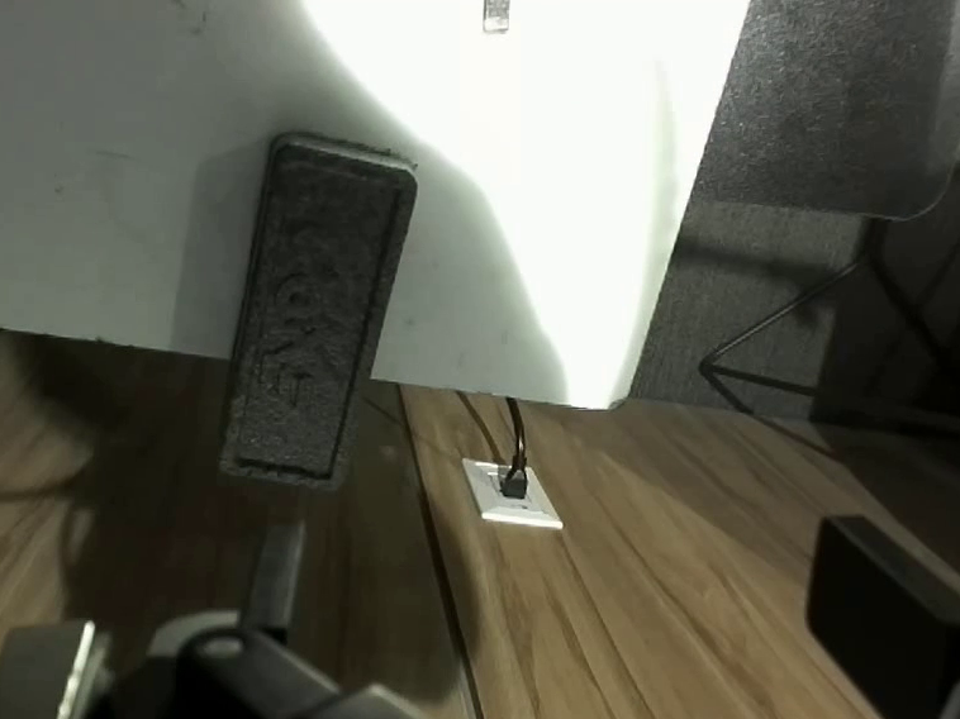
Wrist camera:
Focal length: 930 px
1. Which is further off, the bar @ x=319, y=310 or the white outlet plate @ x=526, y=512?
The white outlet plate is farther.
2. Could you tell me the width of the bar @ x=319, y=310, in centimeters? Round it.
About 5 centimeters, judging by the image.
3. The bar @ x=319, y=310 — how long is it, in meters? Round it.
Around 0.13 meters, longest side.
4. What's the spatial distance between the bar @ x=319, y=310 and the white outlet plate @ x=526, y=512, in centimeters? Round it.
My estimate is 68 centimeters.
